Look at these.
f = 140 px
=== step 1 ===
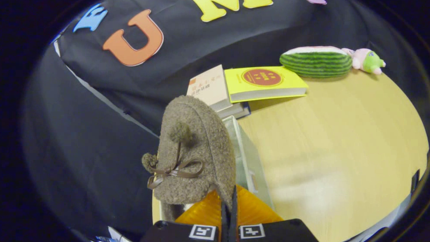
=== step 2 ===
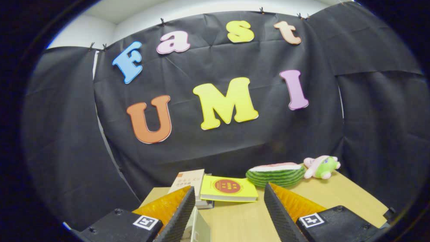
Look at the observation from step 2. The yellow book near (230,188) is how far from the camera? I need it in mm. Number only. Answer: 586
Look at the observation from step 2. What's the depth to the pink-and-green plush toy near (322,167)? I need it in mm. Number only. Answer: 499
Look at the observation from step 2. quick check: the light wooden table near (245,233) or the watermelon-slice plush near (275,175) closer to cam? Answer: light wooden table
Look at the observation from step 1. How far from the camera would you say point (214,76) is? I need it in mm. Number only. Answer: 537
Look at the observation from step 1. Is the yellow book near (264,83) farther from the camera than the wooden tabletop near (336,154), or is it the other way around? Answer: yellow book
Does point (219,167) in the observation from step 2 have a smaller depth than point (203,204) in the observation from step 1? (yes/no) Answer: no
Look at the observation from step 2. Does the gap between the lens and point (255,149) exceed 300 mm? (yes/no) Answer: yes
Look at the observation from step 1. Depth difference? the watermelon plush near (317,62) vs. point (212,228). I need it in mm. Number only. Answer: 281
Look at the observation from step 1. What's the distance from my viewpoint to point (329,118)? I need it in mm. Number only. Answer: 318
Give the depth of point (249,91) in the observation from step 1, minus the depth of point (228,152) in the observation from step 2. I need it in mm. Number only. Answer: -454
